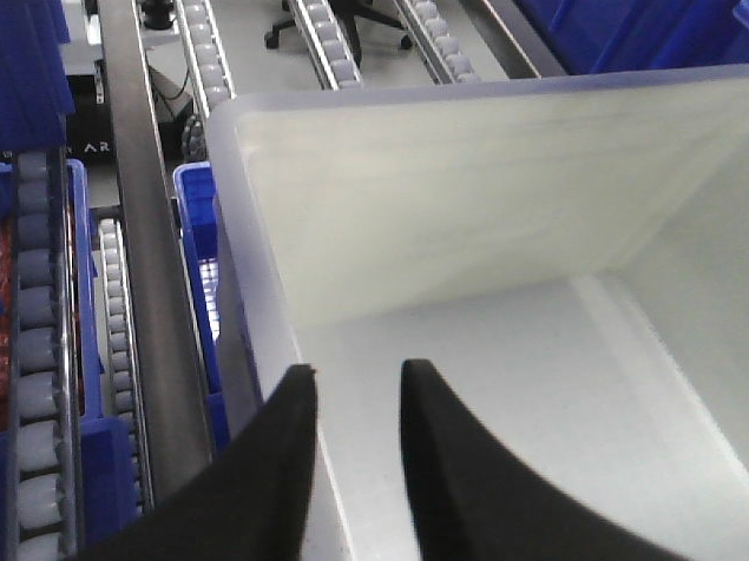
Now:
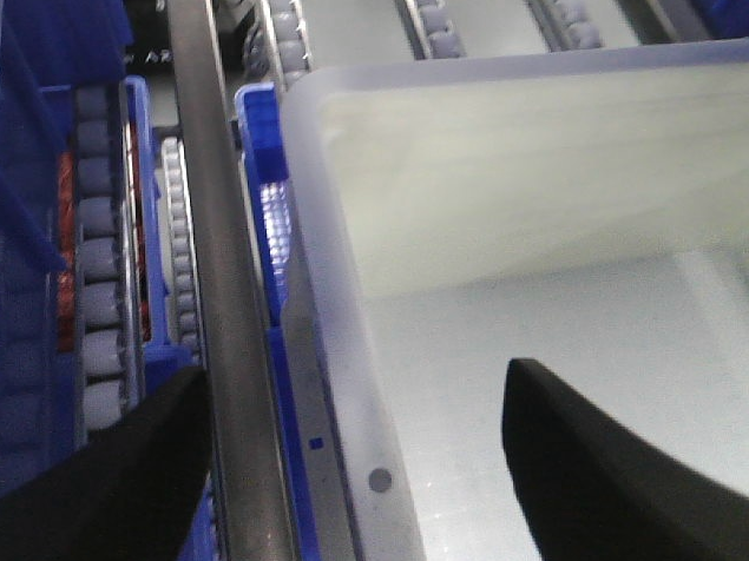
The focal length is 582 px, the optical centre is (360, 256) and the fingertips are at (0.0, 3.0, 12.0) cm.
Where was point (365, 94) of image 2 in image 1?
[277, 114]
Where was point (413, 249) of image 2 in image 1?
[334, 271]
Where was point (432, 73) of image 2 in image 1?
[337, 99]
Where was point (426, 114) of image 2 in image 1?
[333, 134]
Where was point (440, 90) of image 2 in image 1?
[344, 112]
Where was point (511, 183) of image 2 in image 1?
[412, 202]
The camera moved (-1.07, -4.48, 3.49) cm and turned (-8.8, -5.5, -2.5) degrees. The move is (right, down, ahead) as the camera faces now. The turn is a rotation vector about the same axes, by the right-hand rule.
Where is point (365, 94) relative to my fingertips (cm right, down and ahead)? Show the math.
Match in image 1: (277, 114)
Lens distortion: small
Corrected for the turn = (277, 114) rotated by (8.8, 5.5, 2.5) degrees = (339, 14)
Parallax in y = 14 - 94 = -80 px
Pixels from centre = 14 - 256 = -242 px
Depth = (focal length · move down - pixels from centre · move ahead) / parallax = (582 · (-4.48) - (-242) · 3.49) / (-80) = (-2607.36 - (-844.58)) / (-80) = -1762.78 / (-80) = 22.0 cm
Right of the camera = (x - centre x) · depth / focal length = (365 - 360) · 22.0 / 582 = 0.2 cm
Down from the camera = (y - centre y) · depth / focal length = (94 - 256) · 22.0 / 582 = -6.1 cm
From the fingertips = (right, down, depth) - fingertips = (0.2, -6.1, 22.0) - (0.0, 3.0, 12.0) = (0.2, -9.1, 10.0) cm
Between the fingers? no
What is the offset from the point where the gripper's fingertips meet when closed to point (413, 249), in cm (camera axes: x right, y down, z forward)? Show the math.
Match in image 1: (334, 271)
Lens distortion: small
Corrected for the turn = (334, 271) rotated by (8.8, 5.5, 2.5) degrees = (391, 181)
Parallax in y = 181 - 249 = -68 px
Pixels from centre = 181 - 256 = -75 px
Depth = (focal length · move down - pixels from centre · move ahead) / parallax = (582 · (-4.48) - (-75) · 3.49) / (-68) = (-2607.36 - (-261.75)) / (-68) = -2345.61 / (-68) = 34.5 cm
Right of the camera = (x - centre x) · depth / focal length = (413 - 360) · 34.5 / 582 = 3.1 cm
Down from the camera = (y - centre y) · depth / focal length = (249 - 256) · 34.5 / 582 = -0.4 cm
From the fingertips = (right, down, depth) - fingertips = (3.1, -0.4, 34.5) - (0.0, 3.0, 12.0) = (3.1, -3.4, 22.5) cm
Between the fingers? no
